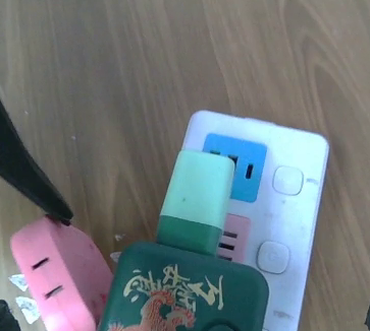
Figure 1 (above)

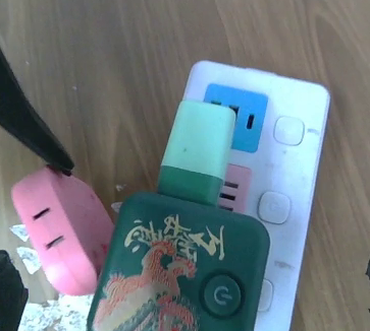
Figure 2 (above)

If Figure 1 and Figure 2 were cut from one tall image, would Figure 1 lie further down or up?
Up.
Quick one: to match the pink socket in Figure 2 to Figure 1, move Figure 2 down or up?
Down.
